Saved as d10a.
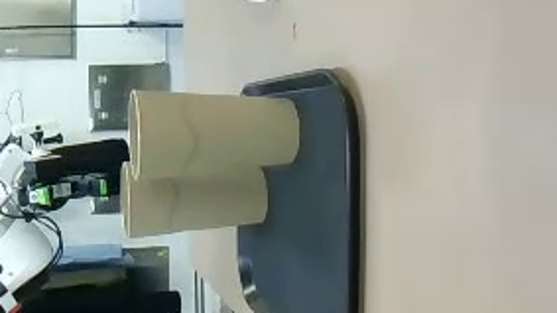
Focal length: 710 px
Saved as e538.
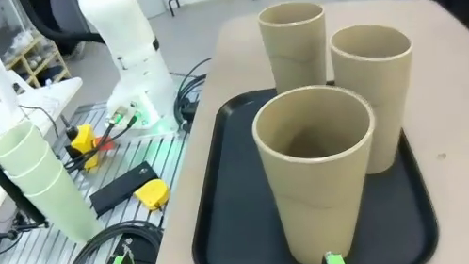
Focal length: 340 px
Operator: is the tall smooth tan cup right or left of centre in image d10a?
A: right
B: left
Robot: B
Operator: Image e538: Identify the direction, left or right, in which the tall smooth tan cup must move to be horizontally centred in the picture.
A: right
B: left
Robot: B
